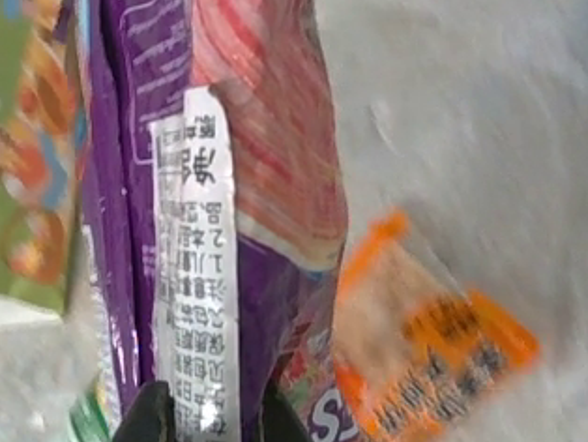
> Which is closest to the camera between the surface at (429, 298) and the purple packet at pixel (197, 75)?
The purple packet at pixel (197, 75)
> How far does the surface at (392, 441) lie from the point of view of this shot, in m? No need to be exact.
0.28 m
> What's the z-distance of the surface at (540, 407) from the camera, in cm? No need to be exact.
27 cm
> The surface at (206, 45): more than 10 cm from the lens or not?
No
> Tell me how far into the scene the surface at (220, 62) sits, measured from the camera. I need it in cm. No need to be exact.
7 cm
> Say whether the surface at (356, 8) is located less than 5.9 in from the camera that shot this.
No
